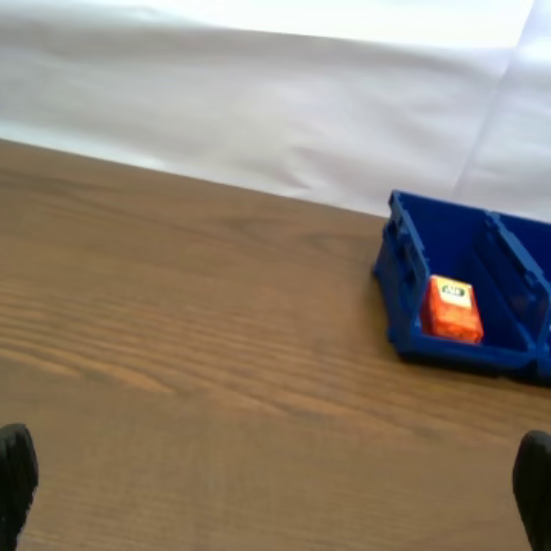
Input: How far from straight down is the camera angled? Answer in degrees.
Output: 58 deg.
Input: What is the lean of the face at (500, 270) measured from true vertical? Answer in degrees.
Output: 5 deg.
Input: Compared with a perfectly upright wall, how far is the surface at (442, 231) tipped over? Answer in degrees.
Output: 4 deg.
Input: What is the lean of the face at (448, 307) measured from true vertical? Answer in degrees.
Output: 76 deg.
